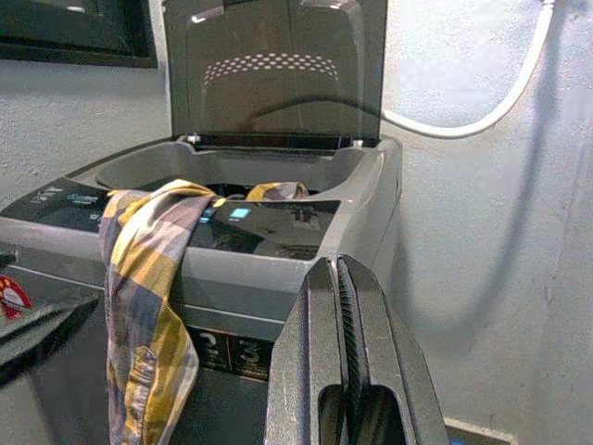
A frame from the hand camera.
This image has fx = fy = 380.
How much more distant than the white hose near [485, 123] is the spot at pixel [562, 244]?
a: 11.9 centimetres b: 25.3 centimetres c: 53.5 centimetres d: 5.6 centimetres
a
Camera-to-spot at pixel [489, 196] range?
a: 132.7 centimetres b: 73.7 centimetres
b
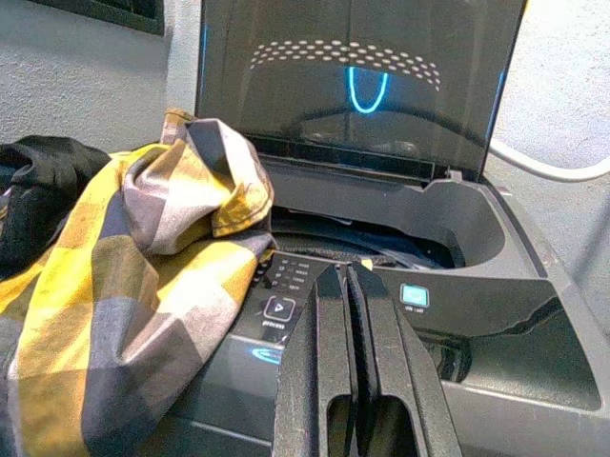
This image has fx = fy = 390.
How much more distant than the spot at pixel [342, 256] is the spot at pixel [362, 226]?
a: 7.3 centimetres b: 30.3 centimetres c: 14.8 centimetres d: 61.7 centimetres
a
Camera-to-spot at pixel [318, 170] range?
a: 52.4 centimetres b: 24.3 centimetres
a
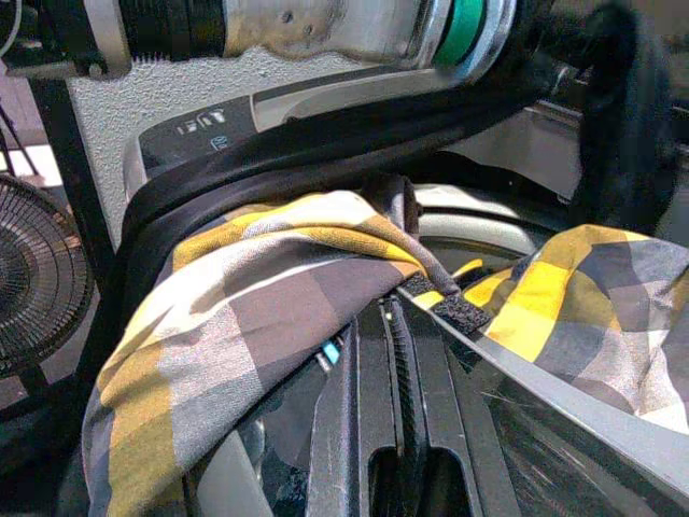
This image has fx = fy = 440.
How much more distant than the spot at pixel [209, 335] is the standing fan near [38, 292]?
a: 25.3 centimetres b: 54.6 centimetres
b
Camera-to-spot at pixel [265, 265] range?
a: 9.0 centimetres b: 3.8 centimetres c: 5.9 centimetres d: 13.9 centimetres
d
